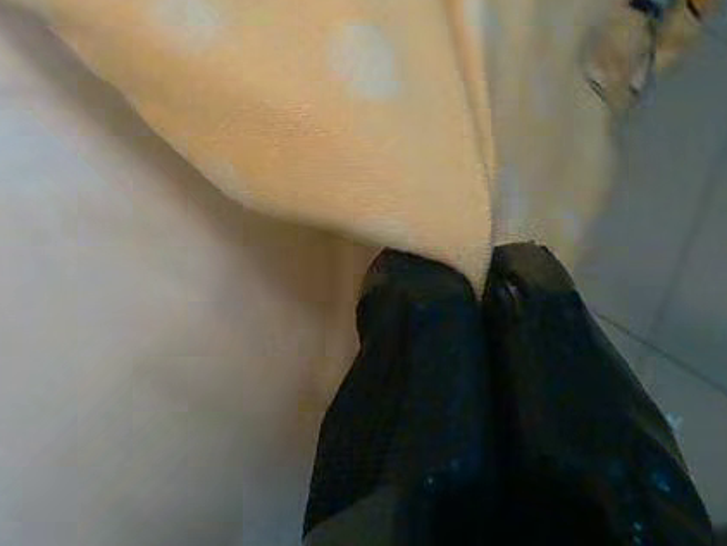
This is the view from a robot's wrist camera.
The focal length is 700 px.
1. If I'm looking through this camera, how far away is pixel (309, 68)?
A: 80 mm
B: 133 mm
A
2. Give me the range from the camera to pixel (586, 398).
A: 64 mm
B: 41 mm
A
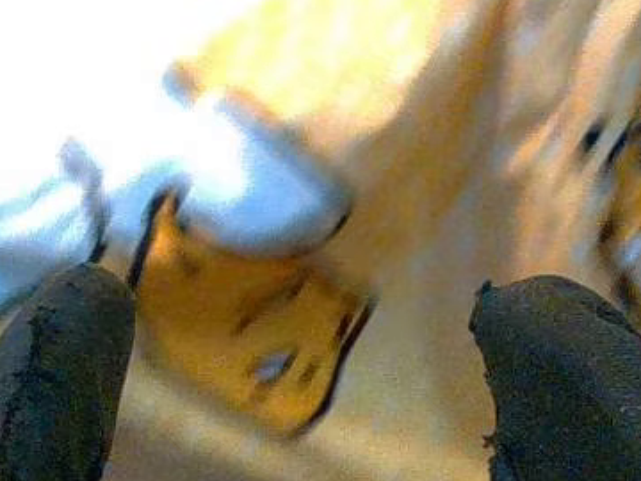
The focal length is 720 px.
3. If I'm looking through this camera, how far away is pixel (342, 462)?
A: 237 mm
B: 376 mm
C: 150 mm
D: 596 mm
B
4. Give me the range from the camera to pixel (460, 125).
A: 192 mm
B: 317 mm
B
